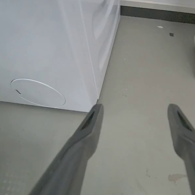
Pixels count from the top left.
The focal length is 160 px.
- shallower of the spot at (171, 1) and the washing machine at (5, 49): washing machine at (5, 49)
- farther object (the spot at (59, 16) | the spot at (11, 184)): spot at (11, 184)
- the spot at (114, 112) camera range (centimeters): 44.1
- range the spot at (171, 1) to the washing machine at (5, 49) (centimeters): 62.7
